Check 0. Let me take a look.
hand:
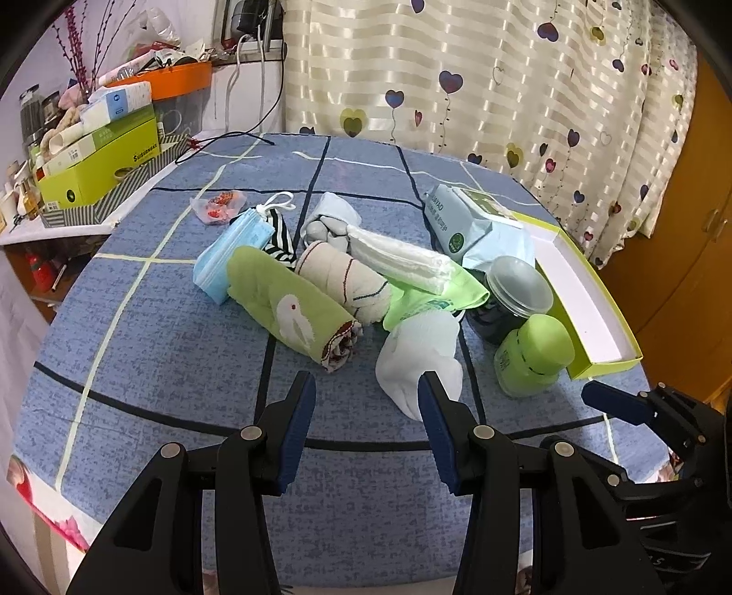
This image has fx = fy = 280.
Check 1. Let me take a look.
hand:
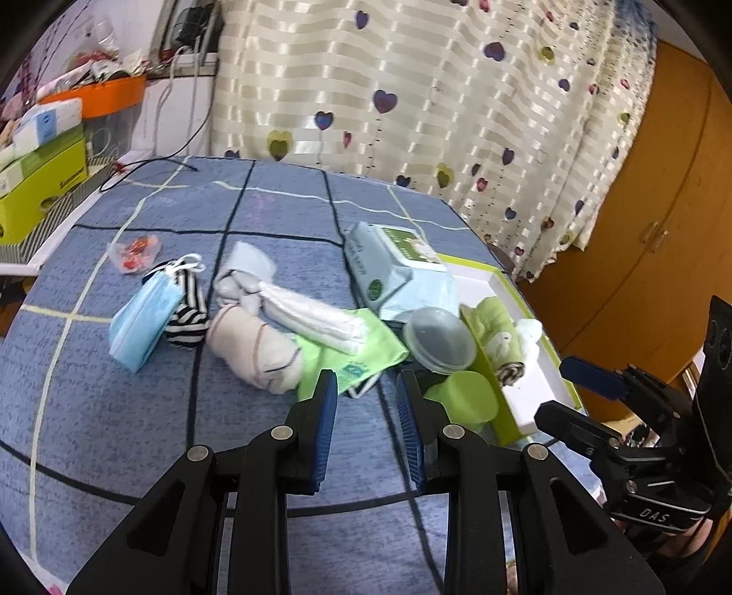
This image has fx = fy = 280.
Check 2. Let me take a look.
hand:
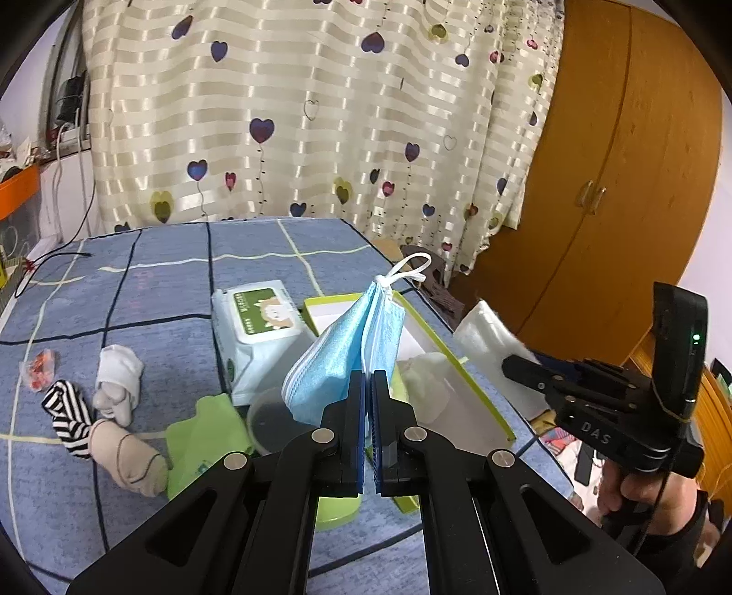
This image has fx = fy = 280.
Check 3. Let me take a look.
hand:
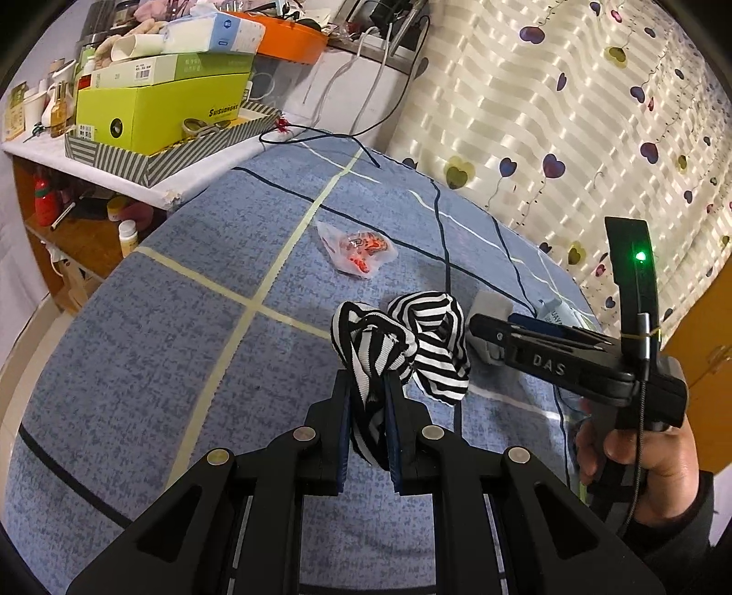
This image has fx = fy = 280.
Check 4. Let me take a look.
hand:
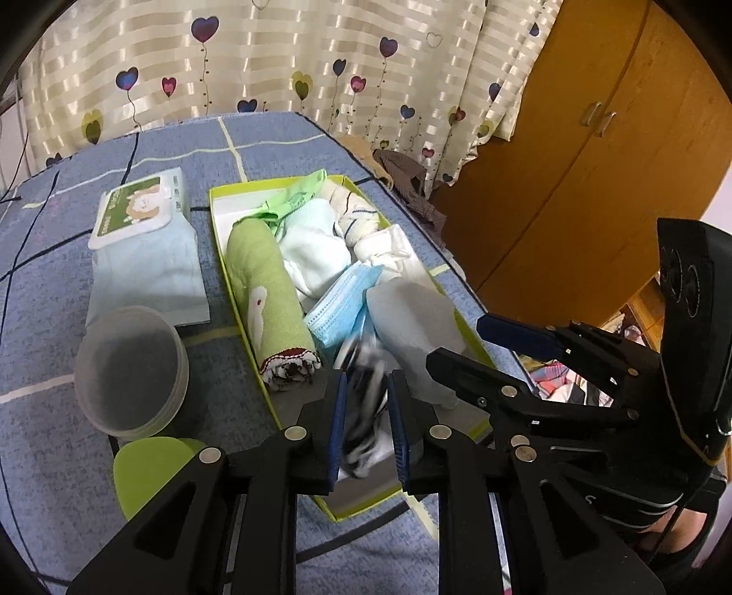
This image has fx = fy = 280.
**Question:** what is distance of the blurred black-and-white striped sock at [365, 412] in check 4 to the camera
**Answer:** 13.8 cm.

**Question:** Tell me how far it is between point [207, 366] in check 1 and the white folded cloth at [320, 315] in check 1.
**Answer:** Straight line: 10.6 cm.

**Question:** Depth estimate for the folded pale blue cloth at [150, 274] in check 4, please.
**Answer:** The folded pale blue cloth at [150, 274] in check 4 sits about 13.3 cm away.

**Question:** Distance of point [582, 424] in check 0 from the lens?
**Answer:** About 19.5 cm from the camera.

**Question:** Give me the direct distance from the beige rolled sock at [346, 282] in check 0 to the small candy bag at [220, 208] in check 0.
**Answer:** My estimate is 19.9 cm.

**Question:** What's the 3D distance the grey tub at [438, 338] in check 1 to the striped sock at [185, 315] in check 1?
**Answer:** Estimated: 22.7 cm.

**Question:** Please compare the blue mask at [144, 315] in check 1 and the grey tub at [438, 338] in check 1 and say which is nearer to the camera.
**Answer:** the blue mask

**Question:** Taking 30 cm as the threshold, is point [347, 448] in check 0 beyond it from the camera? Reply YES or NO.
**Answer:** NO.

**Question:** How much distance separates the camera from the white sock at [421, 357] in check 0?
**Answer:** It's 17.5 cm away.

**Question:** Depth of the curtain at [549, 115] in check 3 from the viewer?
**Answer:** Approximately 42.1 cm.

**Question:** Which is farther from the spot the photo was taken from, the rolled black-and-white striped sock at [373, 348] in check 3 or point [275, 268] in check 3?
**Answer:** Point [275, 268] in check 3, it's more distant.

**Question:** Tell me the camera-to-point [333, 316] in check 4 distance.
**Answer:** Maybe 16.5 cm.

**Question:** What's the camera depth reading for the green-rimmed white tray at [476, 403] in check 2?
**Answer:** Depth: 30.2 cm.

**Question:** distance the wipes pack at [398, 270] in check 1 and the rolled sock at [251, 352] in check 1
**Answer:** They're about 16.7 cm apart.

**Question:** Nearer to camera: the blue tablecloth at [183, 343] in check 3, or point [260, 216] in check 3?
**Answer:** It looks like the blue tablecloth at [183, 343] in check 3 is nearer.

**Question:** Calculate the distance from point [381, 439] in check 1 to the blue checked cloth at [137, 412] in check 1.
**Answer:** It comes to 20.3 cm.

